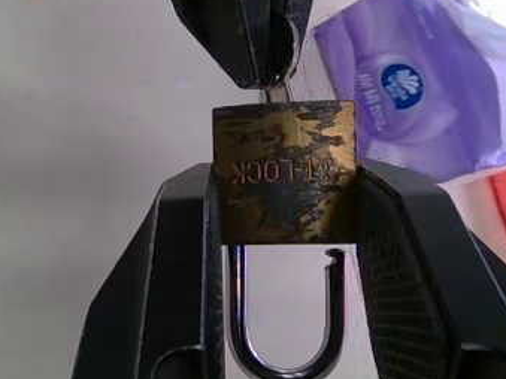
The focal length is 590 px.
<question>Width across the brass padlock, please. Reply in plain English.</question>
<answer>The real width of the brass padlock is roughly 2.3 cm.</answer>
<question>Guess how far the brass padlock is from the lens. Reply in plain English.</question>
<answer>From where the picture was taken, the brass padlock is about 9.5 cm away.</answer>
